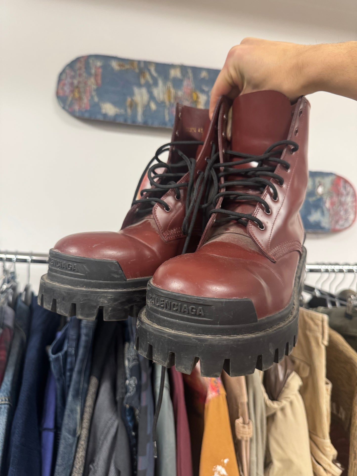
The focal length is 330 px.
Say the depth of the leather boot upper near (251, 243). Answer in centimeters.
About 29.9 cm
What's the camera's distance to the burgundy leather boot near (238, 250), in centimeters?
About 28.3 cm
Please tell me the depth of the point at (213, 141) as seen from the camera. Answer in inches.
About 13.8 in
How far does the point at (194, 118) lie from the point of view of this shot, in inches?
About 15.7 in
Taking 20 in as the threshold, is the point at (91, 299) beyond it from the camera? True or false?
False
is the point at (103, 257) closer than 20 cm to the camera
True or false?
False
